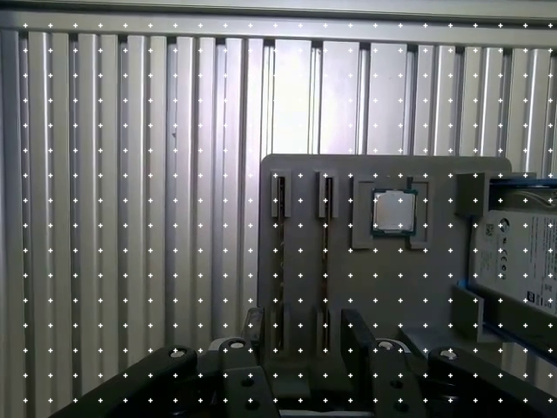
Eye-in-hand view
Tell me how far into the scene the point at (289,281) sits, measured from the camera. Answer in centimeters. About 28.4 cm
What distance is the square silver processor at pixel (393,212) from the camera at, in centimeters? About 26.8 cm
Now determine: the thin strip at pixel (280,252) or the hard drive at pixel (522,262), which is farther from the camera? The thin strip
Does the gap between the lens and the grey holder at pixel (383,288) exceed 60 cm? No
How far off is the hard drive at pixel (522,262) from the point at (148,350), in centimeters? About 29.1 cm
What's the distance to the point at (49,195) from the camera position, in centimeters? About 28.2 cm
